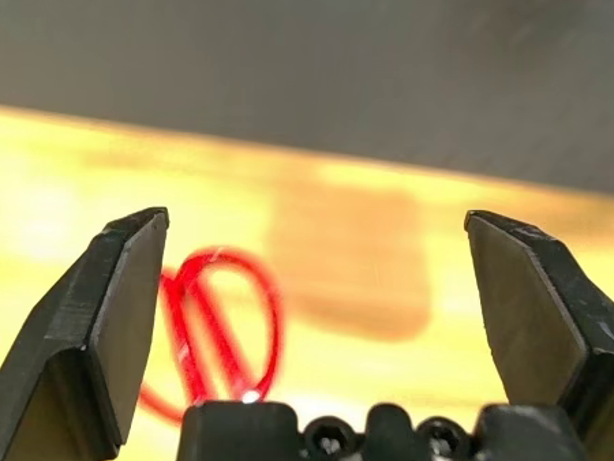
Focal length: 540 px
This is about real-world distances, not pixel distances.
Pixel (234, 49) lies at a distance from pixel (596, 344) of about 246 mm.
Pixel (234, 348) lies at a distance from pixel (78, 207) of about 126 mm.
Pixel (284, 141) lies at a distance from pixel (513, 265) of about 251 mm.
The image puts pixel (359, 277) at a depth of 316 mm.
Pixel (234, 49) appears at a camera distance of 282 mm.
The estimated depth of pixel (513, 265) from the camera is 104 mm.
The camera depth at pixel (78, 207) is 310 mm.
